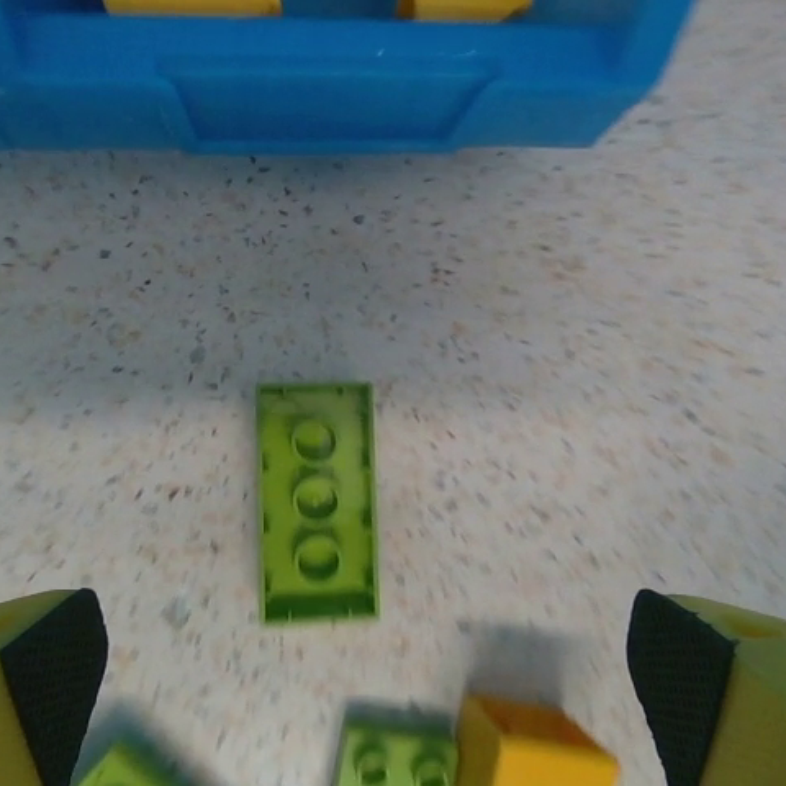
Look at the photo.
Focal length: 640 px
**Seen in the photo, is the orange brick at (531, 745) positioned left or right of the flat green plate at (315, 498)?**
Right.

**Please state whether the flat green plate at (315, 498) is down or up from the orange brick at (531, 745) in the image frame.**
Up.

